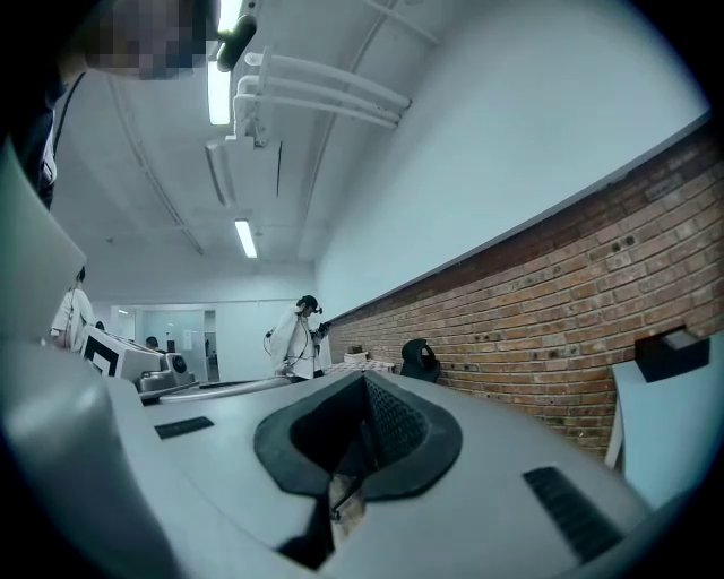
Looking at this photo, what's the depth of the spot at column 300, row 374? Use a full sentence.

Along the camera's viewing axis, the spot at column 300, row 374 is 1.46 m out.

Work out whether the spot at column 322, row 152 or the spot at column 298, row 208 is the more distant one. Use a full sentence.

Seen from the camera, of the spot at column 322, row 152 and the spot at column 298, row 208 the further one is the spot at column 298, row 208.

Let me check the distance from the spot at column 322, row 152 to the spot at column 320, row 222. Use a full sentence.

In the real scene, the spot at column 322, row 152 and the spot at column 320, row 222 are separated by 1.38 m, point to point.

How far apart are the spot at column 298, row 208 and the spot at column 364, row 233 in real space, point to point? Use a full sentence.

In the real scene, the spot at column 298, row 208 and the spot at column 364, row 233 are separated by 1.54 m, point to point.

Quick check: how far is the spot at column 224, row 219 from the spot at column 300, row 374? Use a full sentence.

The segment joining the spot at column 224, row 219 and the spot at column 300, row 374 has a length of 2.96 m.

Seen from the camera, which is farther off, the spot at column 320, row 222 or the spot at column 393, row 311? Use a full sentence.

Checking the spot at column 320, row 222 against the spot at column 393, row 311, the farther from the camera turns out to be the spot at column 320, row 222.

